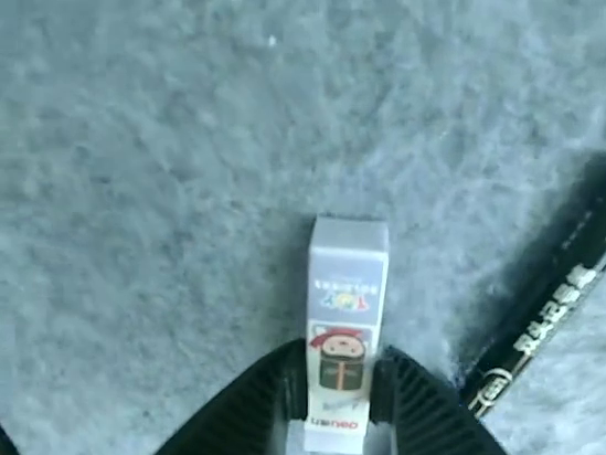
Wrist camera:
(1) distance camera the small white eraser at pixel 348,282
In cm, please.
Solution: 9.8 centimeters
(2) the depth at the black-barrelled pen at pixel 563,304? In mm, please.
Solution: 106 millimeters
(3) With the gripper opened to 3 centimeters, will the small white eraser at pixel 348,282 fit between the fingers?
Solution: yes
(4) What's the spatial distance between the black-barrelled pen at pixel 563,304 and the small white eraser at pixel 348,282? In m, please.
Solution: 0.046 meters
